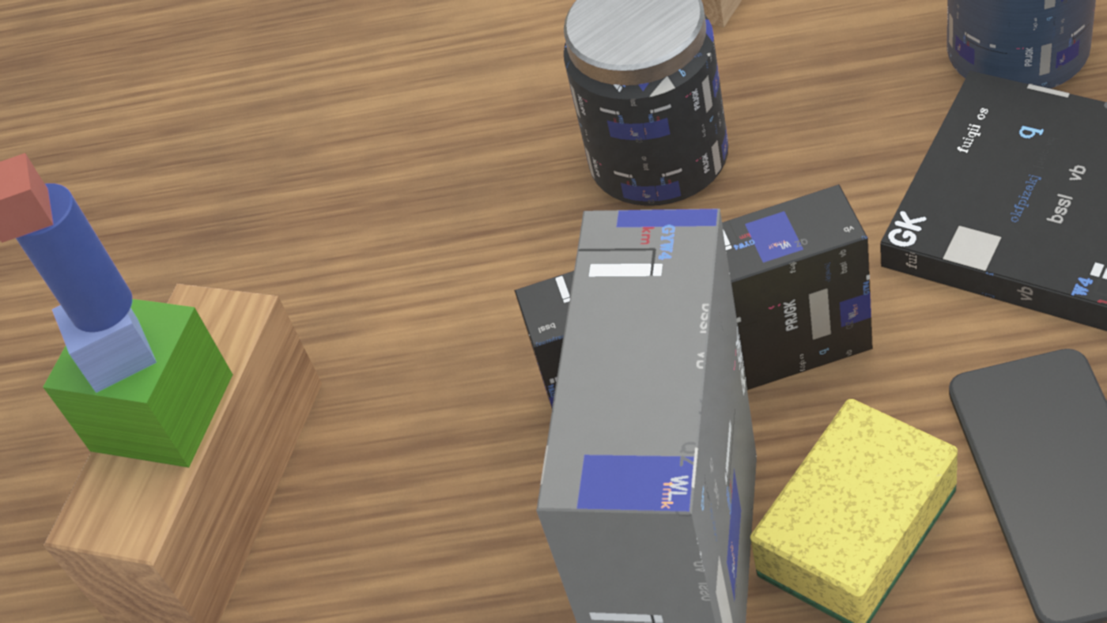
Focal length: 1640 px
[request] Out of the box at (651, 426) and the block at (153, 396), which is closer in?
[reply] the box
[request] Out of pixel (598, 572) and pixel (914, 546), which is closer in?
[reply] pixel (598, 572)
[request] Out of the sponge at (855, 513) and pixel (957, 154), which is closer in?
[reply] the sponge at (855, 513)
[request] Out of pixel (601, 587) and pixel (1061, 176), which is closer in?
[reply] pixel (601, 587)
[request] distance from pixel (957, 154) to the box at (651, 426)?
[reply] 361 millimetres
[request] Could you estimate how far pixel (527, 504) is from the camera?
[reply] 838 millimetres
